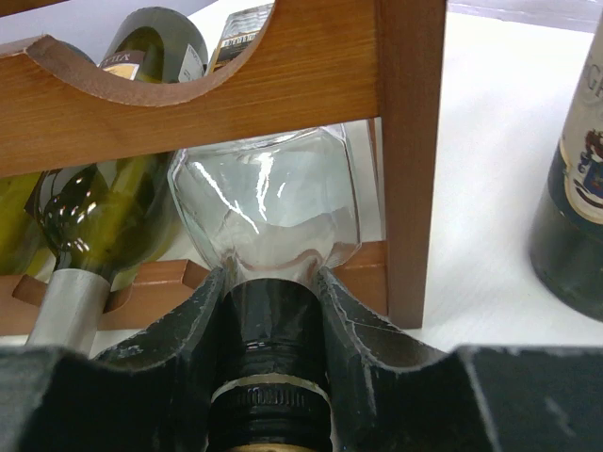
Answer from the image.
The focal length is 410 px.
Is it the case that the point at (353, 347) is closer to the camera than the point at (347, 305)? yes
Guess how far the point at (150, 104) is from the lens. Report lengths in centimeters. ~11.5cm
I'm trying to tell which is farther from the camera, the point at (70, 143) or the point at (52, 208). the point at (52, 208)
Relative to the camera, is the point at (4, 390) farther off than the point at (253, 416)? no
